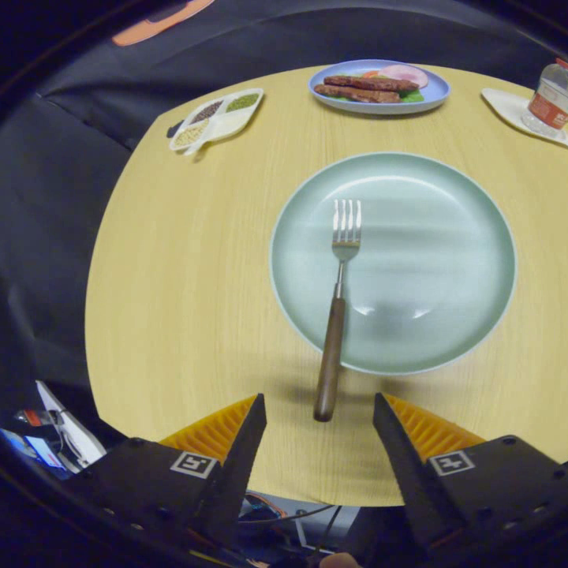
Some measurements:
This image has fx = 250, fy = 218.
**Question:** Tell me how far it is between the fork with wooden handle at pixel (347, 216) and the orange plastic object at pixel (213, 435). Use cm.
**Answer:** approx. 21.5cm

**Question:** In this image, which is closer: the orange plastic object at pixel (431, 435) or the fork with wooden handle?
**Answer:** the orange plastic object

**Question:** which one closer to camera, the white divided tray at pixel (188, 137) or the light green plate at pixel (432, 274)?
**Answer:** the light green plate

